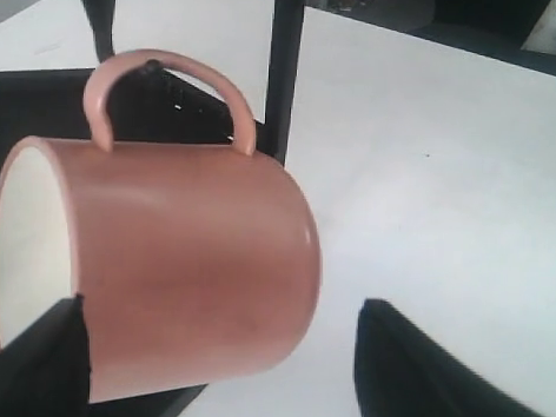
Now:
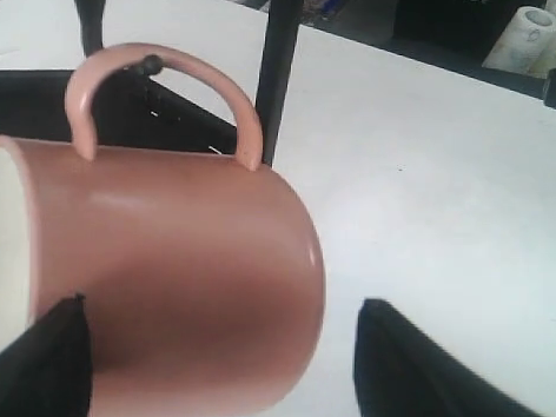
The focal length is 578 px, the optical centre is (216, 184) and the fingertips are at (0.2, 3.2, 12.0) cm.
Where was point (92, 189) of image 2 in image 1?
[110, 180]
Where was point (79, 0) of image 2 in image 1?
[90, 16]
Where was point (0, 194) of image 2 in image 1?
[30, 190]
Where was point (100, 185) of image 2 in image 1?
[117, 176]
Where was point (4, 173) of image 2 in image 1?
[33, 170]
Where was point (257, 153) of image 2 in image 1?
[251, 142]
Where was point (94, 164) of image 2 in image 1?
[112, 157]
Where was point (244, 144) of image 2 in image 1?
[239, 134]
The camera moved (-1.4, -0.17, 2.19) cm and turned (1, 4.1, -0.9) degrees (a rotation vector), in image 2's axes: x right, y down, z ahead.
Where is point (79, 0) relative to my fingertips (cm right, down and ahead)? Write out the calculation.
In image 1: (90, 16)
Lens distortion: small
With the camera's turn undone = (90, 16) rotated by (-1, -4.1, 0.9) degrees = (49, 22)
Disparity in x = 49 − 79 = -30 px
Pixels from centre = 49 − 216 = -167 px
Depth = (focal length × move right − pixels from centre × move ahead) / disparity = (578 × (-1.4) − (-167) × 2.19) / (-30) = (-809.2 − (-365.73)) / (-30) = -443.47 / (-30) = 14.8 cm
Right of the camera = (x − centre x) × depth / focal length = (79 − 216) × 14.8 / 578 = -3.5 cm
Down from the camera = (y − centre y) × depth / focal length = (0 − 184) × 14.8 / 578 = -4.7 cm
From the fingertips = (right, down, depth) − fingertips = (-3.5, -4.7, 14.8) − (0.2, 3.2, 12.0) = (-3.7, -7.9, 2.8) cm
Between the fingers? no
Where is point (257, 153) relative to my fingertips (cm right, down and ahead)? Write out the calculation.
In image 1: (251, 142)
Lens distortion: small
With the camera's turn undone = (251, 142) rotated by (-1, -4.1, 0.9) degrees = (210, 152)
Disparity in x = 210 − 257 = -47 px
Pixels from centre = 210 − 216 = -6 px
Depth = (focal length × move right − pixels from centre × move ahead) / disparity = (578 × (-1.4) − (-6) × 2.19) / (-47) = (-809.2 − (-13.14)) / (-47) = -796.06 / (-47) = 16.9 cm
Right of the camera = (x − centre x) × depth / focal length = (257 − 216) × 16.9 / 578 = 1.2 cm
Down from the camera = (y − centre y) × depth / focal length = (153 − 184) × 16.9 / 578 = -0.9 cm
From the fingertips = (right, down, depth) − fingertips = (1.2, -0.9, 16.9) − (0.2, 3.2, 12.0) = (1.0, -4.1, 4.9) cm
Between the fingers? no
